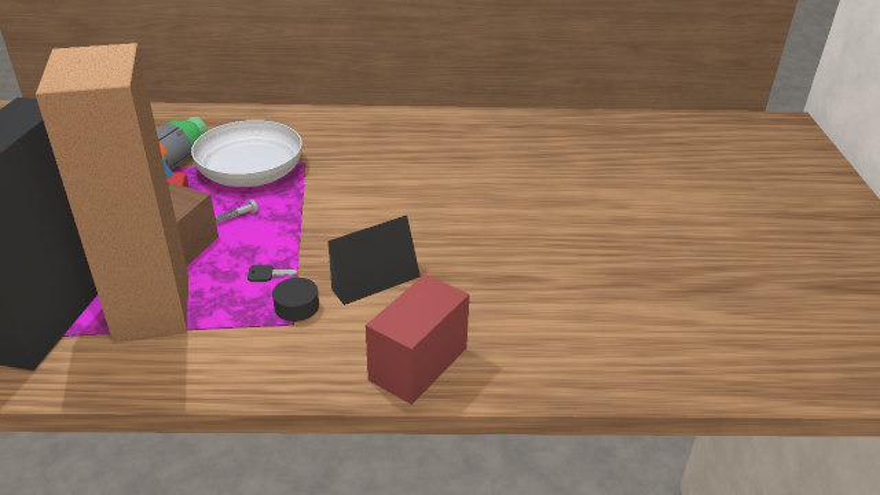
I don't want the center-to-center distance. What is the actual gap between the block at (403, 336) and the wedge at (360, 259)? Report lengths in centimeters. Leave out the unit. 7.1
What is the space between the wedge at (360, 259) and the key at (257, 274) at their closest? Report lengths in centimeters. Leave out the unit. 4.6
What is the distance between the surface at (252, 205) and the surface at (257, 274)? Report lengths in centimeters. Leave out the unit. 12.0
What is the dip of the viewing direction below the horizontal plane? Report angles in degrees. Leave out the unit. 37
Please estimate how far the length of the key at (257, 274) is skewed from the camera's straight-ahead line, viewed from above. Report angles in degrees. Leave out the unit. 86
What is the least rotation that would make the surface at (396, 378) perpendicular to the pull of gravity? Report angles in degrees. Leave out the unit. 90
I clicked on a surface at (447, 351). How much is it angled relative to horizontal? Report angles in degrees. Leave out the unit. 90
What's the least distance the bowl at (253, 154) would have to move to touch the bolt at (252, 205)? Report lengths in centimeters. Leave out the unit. 2.6
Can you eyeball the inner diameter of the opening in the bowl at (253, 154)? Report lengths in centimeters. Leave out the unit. 13.2
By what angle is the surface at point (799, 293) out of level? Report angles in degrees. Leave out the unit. 0
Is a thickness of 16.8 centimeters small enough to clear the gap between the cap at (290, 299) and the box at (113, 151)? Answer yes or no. No.
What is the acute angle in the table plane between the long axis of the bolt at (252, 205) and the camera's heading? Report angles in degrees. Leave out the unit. 50
